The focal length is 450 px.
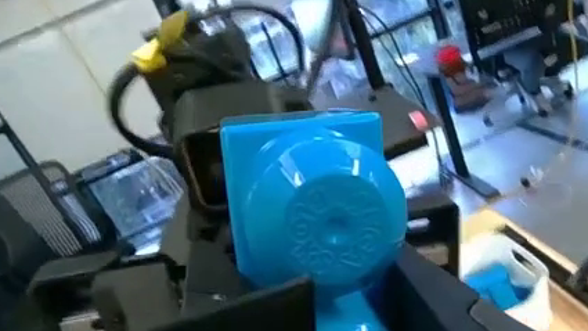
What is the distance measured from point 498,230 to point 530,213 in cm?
161.9

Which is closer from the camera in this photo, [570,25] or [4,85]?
[570,25]

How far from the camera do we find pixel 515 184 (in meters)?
2.43

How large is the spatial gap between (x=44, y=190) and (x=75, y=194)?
6.55 inches

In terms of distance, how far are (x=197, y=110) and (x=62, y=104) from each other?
3.26m

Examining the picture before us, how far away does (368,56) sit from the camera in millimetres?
1436

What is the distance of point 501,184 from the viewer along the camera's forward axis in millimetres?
2496

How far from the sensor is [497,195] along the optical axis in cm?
240.9

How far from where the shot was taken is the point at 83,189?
2.85 metres

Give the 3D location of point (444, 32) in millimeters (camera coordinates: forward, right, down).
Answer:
(3571, 1220, -1070)

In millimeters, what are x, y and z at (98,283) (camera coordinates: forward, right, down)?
(177, -74, 45)

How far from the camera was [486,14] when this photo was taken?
211.3 cm

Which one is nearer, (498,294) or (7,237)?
(498,294)

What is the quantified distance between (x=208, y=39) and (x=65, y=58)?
10.470 feet

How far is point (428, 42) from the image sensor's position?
3.65 m

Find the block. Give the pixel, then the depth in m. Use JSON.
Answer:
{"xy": [317, 230], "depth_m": 0.085}

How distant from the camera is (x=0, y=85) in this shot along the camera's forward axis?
303.6cm
